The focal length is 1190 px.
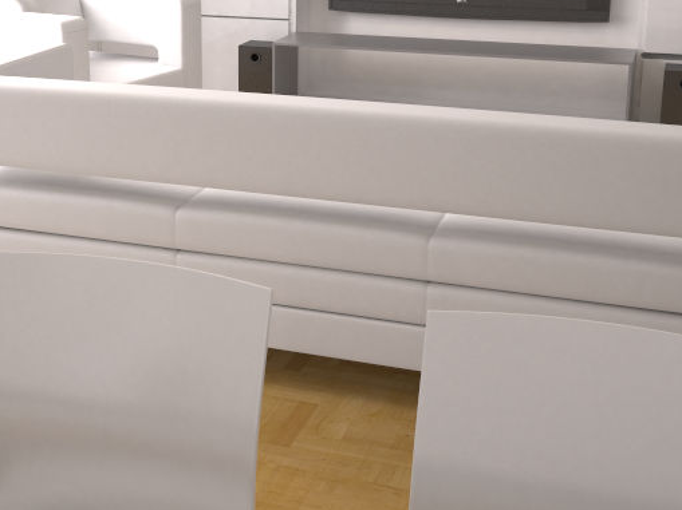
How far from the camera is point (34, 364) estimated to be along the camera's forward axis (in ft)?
6.12

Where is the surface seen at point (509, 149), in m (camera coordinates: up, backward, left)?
(0.28, -3.12, -0.43)

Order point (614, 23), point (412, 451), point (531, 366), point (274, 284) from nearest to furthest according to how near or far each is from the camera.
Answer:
point (531, 366) → point (412, 451) → point (274, 284) → point (614, 23)

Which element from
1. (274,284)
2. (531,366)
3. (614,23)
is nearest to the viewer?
(531,366)

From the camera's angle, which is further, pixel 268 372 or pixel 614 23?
pixel 614 23

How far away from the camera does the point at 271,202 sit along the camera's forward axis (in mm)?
3511

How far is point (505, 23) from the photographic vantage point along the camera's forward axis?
710 centimetres

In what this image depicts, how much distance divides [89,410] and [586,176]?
1.65m

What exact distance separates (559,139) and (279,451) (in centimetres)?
109

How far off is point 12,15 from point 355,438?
2.70 m

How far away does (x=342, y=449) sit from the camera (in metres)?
3.23

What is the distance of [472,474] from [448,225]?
67.9 inches

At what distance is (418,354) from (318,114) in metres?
0.72

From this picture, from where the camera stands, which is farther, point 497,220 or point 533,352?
point 497,220

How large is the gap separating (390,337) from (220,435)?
164 cm

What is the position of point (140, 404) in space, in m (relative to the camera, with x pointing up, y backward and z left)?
(-0.23, -1.83, 0.31)

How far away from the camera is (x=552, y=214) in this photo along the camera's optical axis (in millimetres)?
3143

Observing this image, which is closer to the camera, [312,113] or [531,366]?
[531,366]

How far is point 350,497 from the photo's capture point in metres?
3.00

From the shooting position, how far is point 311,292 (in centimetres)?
342

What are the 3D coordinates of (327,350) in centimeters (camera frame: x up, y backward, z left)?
(-27, -346, 4)

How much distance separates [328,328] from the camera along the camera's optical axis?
344 centimetres

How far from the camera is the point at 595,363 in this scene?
1.67m
